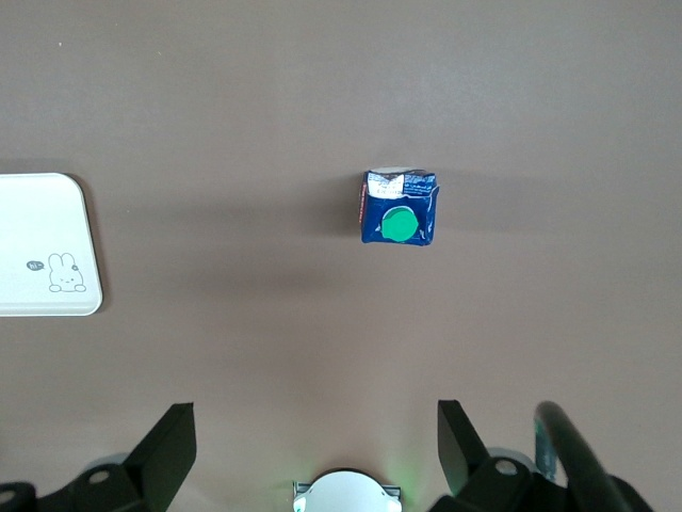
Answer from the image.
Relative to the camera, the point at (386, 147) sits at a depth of 55.6 cm.
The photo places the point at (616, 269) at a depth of 58.2 cm.
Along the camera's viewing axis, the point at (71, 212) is 59.9 cm out.
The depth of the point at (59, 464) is 73.6 cm.
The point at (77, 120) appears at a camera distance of 56.8 cm.
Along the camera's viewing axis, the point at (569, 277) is 59.0 cm out.
